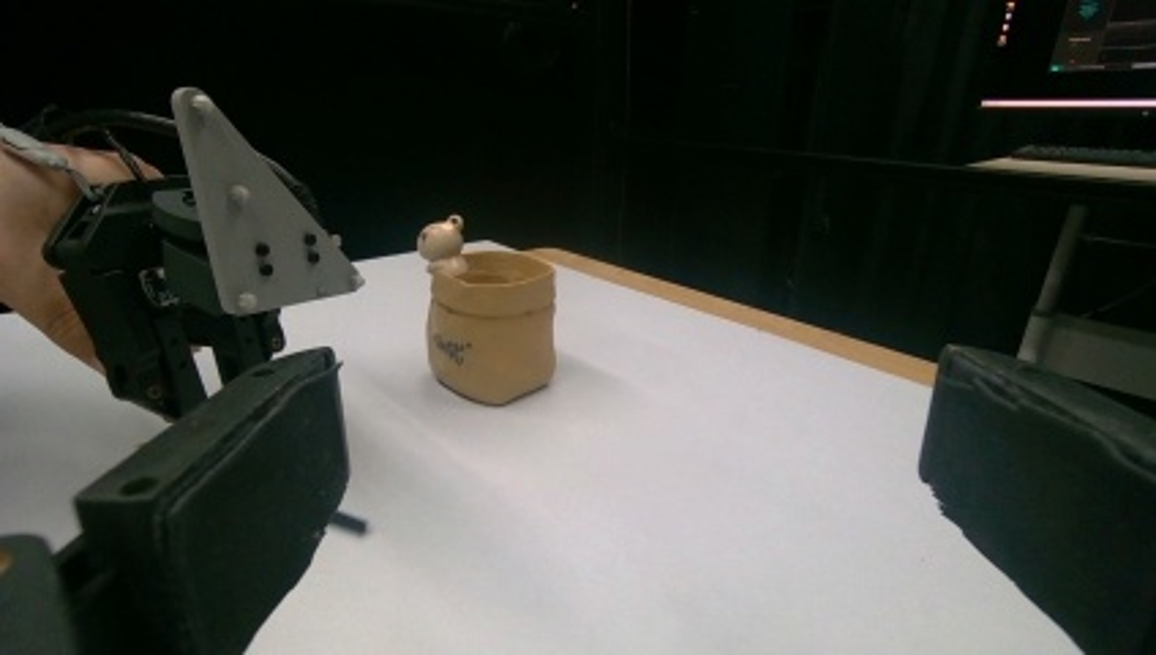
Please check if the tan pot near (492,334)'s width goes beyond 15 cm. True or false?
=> false
